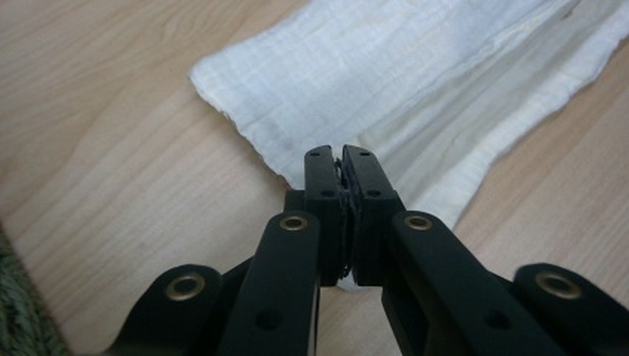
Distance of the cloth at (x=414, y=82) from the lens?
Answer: About 17.0cm
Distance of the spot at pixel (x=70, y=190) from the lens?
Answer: About 14.2cm
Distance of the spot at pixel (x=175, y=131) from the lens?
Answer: About 15.6cm
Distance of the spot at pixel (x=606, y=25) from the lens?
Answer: About 18.8cm
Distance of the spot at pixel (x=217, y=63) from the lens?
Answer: About 16.5cm
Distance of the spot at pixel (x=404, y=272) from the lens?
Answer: About 6.8cm
